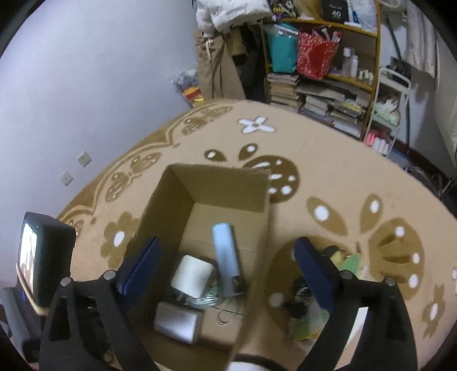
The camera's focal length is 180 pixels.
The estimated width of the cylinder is 3.2 centimeters.
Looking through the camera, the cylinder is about 23.5 centimeters away.
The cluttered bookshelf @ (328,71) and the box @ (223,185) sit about 95.9 centimeters from each other.
